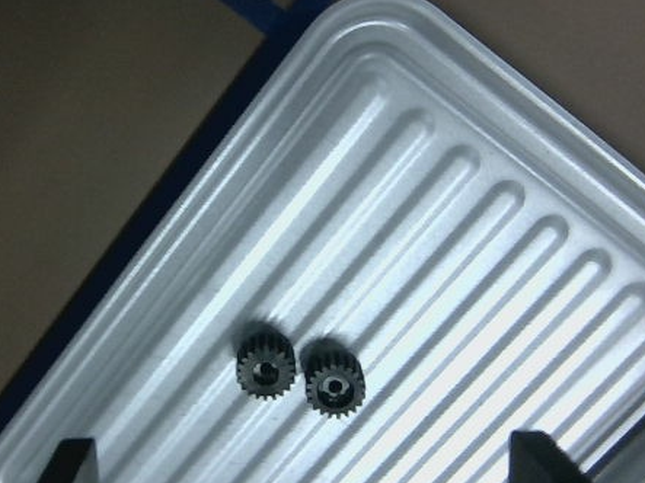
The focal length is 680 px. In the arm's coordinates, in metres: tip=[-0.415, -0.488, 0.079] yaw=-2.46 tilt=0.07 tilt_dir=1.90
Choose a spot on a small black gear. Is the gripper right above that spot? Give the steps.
Small black gear: at (267, 355)
Where the gripper would land: (287, 320)
Error right in the picture ≈ -0.008 m
Error up in the picture ≈ -0.008 m
Picture right, in the arm's axes = (cos(yaw), sin(yaw)) = (cos(-2.46), sin(-2.46)) = (-0.777, -0.630)
Picture up, in the arm's axes = (-sin(yaw), cos(yaw)) = (0.630, -0.777)
Move = error right × picture right + error up × picture up = -0.008 × (-0.777, -0.630) + (-0.008) × (0.630, -0.777) = (0.001, 0.011) m
Target = tip + move = (-0.415, -0.488) + (0.001, 0.011) = (-0.414, -0.477) m
Length of the move = √(0.001² + 0.011²) = 0.011 m
Lined up (within 0.02 m)? 0.011 < 0.02, so yes
